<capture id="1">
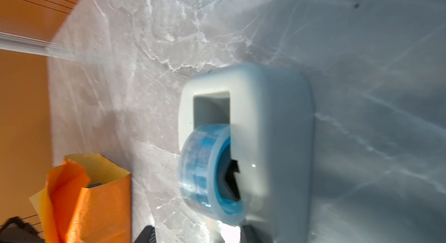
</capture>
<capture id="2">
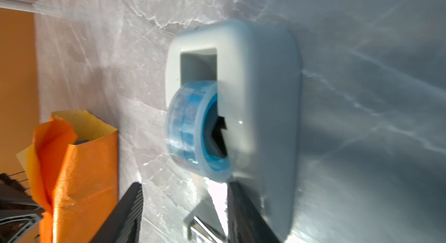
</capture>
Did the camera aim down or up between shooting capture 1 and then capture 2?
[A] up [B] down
B

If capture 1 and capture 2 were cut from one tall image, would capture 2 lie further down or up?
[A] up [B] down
B

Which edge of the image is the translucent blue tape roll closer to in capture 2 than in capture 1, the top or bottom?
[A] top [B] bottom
A

